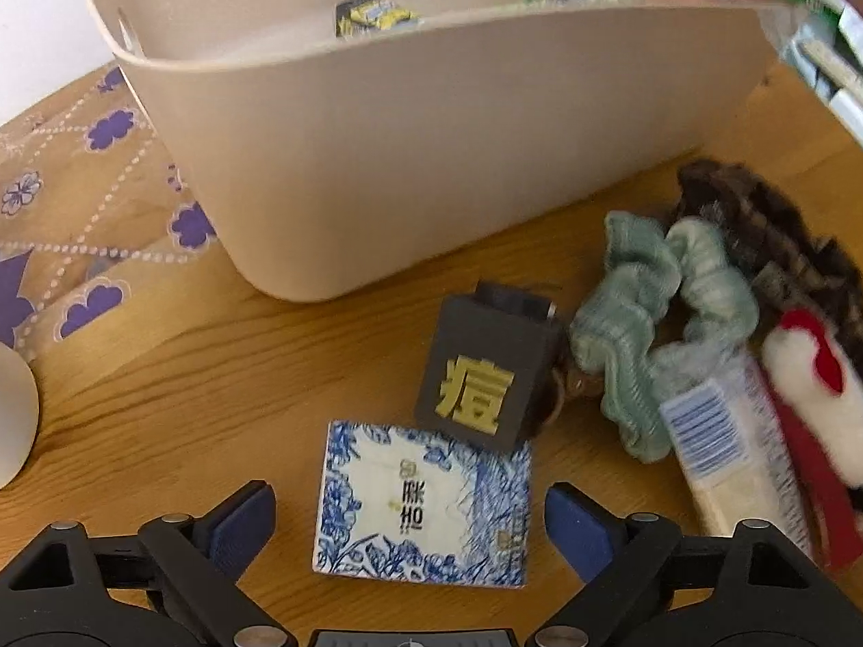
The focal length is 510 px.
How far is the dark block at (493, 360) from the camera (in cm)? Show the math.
Real size ~ 4.8 cm
Edges: (472, 444), (512, 289)
Apparent size = sqrt((512 - 472)**2 + (444 - 289)**2) = 160 px
Depth = focal length * real size / apparent size = 510 * 4.8 / 160 = 15.3 cm
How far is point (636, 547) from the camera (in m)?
0.083
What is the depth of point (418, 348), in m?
0.182
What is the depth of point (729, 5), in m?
0.096
